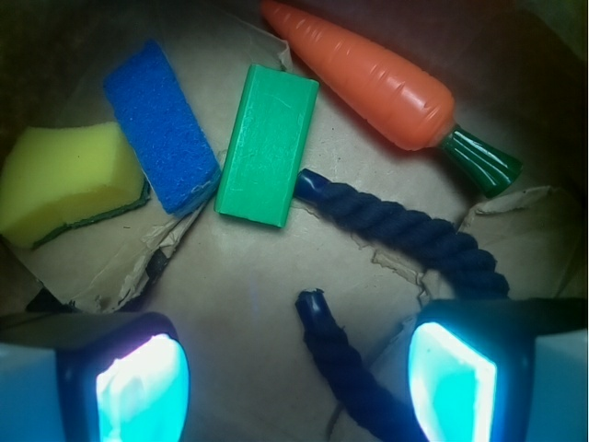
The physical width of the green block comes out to 1.1in.
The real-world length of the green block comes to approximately 2.4in.
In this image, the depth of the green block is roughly 4.8in.
